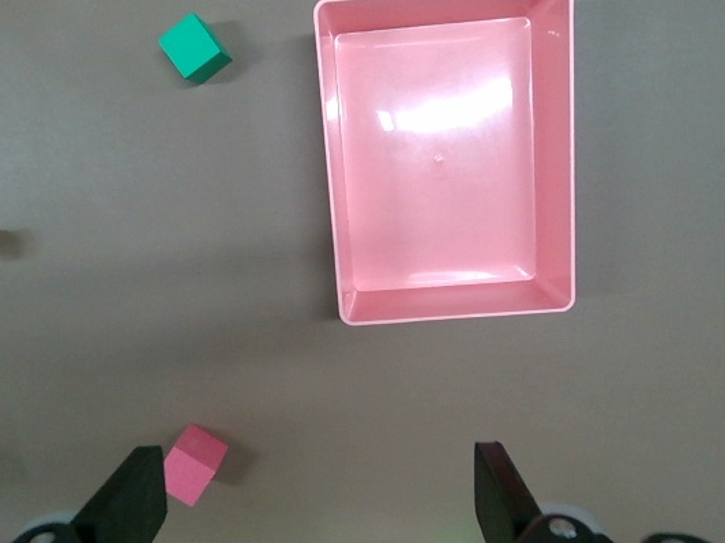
what depth is the spot at (32, 154) at
Report lengths in inches.
Answer: 24.4
Work out how far the spot at (589, 385) is from the camera's viewpoint. Report lengths in inches.
Answer: 25.9
What's the distance to the spot at (547, 479) from the camera position? Report lengths in inches.
Answer: 27.1
